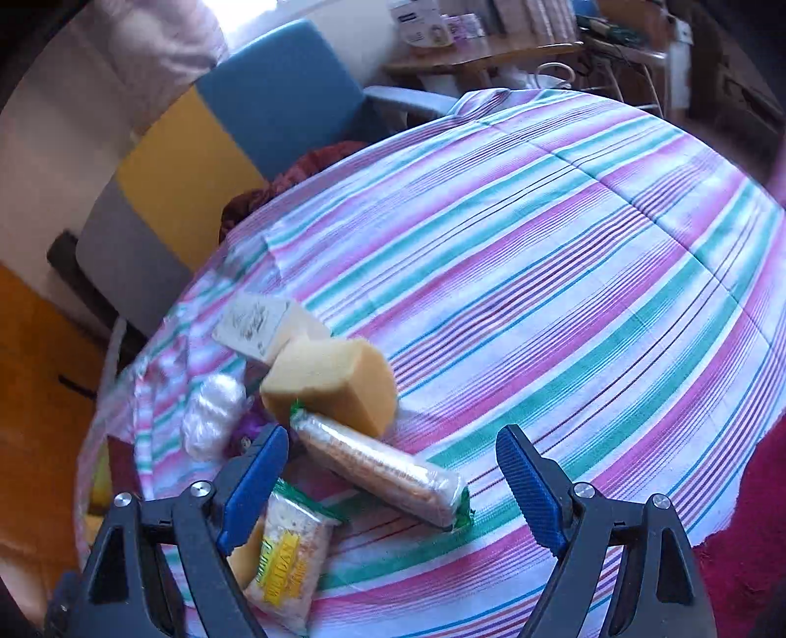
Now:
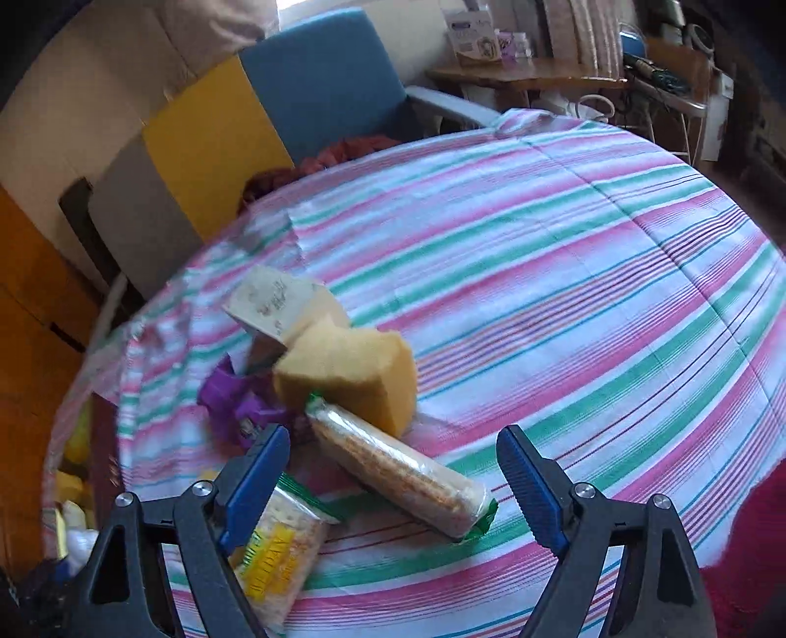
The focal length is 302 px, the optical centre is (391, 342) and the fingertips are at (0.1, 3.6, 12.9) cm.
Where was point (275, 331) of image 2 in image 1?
[258, 353]
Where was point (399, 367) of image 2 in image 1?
[368, 371]
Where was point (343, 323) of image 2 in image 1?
[319, 336]
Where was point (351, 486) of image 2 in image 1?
[347, 488]
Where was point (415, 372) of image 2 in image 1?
[391, 372]
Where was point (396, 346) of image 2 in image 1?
[361, 352]
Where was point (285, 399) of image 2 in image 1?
[275, 415]
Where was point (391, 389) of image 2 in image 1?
[362, 392]
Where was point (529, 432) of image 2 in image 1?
[509, 415]
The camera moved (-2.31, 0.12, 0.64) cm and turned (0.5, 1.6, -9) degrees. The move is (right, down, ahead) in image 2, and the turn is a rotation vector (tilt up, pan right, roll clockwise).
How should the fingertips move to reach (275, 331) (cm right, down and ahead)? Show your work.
Same point in image 1: (258, 353)
Lens distortion: too large to triangulate
Estimated depth ≈ 19.2 cm
Right of the camera ≈ -7.8 cm
Down from the camera ≈ -0.7 cm
From the fingertips = (right, down, depth) - fingertips = (-7.8, -0.7, 19.2) - (0.1, 3.6, 12.9) = (-7.9, -4.3, 6.3) cm
If I closed now, would that point be between the fingertips? no
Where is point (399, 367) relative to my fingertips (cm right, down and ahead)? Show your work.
Same point in image 1: (368, 371)
Lens distortion: small
Without the rotation = (368, 371) rotated by (-0.5, -1.6, 9) degrees = (355, 369)
Parallax in x = 355 - 399 = -44 px
Pixels from centre = 355 - 391 = -36 px
Depth = (focal length × move right - pixels from centre × move ahead) / parallax = (302 × (-2.31) - (-36) × 0.64) / (-44) = (-697.62 - (-23.04)) / (-44) = -674.58 / (-44) = 15.3 cm
Right of the camera = (x - centre x) × depth / focal length = (399 - 391) × 15.3 / 302 = 0.4 cm
Down from the camera = (y - centre y) × depth / focal length = (367 - 342) × 15.3 / 302 = 1.3 cm
From the fingertips = (right, down, depth) - fingertips = (0.4, 1.3, 15.3) - (0.1, 3.6, 12.9) = (0.3, -2.3, 2.4) cm
If I closed now, would that point be between the fingertips? no
